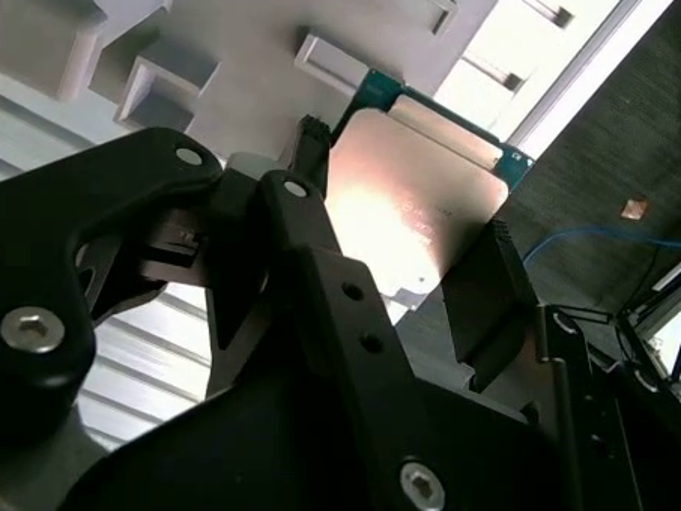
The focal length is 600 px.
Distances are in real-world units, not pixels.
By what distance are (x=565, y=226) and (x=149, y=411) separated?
43.42 inches

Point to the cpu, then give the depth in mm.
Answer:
(426, 169), 143 mm

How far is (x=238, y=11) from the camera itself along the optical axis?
295mm

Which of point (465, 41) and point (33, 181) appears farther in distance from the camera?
point (465, 41)

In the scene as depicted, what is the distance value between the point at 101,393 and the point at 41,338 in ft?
1.42

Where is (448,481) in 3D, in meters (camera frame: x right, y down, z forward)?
(0.012, 0.025, 0.066)

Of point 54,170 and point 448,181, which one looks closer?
point 54,170

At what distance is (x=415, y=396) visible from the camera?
76mm

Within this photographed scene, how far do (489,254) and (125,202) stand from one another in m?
0.09

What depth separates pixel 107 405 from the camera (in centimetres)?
46.5

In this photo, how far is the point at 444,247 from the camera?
153mm

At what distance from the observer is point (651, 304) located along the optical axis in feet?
4.23

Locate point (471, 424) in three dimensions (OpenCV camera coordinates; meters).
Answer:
(0.019, 0.024, 0.086)

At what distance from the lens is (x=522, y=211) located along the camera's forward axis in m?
1.31

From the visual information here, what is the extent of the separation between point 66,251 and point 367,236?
85mm

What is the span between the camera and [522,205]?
1.30 m

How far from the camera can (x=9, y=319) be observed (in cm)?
6.4

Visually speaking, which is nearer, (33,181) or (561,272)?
(33,181)
